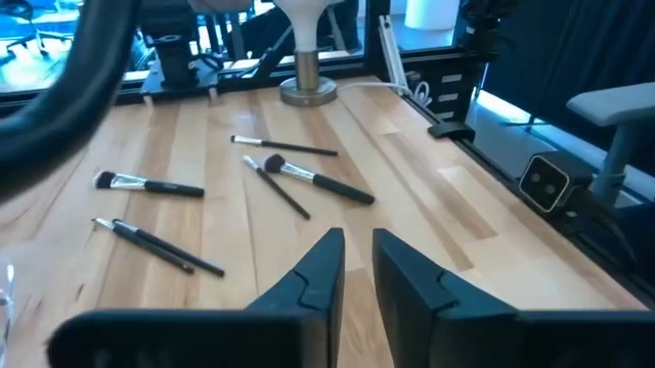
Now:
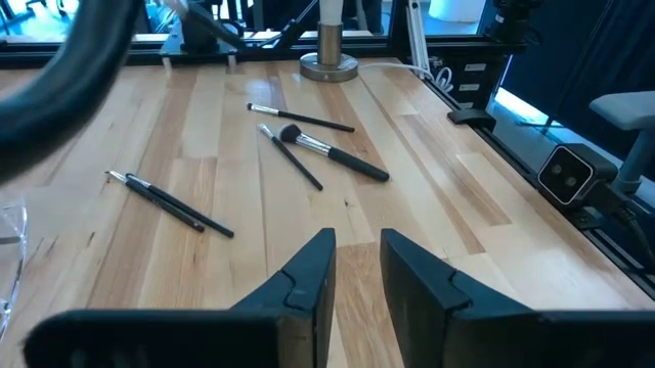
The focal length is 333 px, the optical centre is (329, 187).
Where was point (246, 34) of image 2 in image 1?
[225, 64]
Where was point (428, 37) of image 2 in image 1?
[403, 53]
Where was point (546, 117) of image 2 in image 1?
[528, 115]
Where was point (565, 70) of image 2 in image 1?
[541, 68]
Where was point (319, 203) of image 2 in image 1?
[307, 233]
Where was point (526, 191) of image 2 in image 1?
[509, 201]
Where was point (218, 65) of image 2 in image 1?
[200, 99]
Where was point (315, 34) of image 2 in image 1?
[293, 59]
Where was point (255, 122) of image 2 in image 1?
[239, 154]
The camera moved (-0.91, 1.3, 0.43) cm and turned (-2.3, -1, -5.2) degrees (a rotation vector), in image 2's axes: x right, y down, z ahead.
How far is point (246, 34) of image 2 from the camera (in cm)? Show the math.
Same point in image 1: (225, 64)
Lens distortion: small
With the camera's turn undone = (225, 64) rotated by (2.3, 1, 5.2) degrees = (242, 40)
Shift in y = 40 - 34 = 6 px, too small to triangulate
Depth by eye: about 62.6 cm
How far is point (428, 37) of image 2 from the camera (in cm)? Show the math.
Same point in image 1: (403, 53)
Lens distortion: small
With the camera's turn undone = (403, 53) rotated by (2.3, 1, 5.2) degrees = (423, 44)
Shift in y = 44 - 37 = 7 px, too small to triangulate
Depth by eye: about 66.1 cm
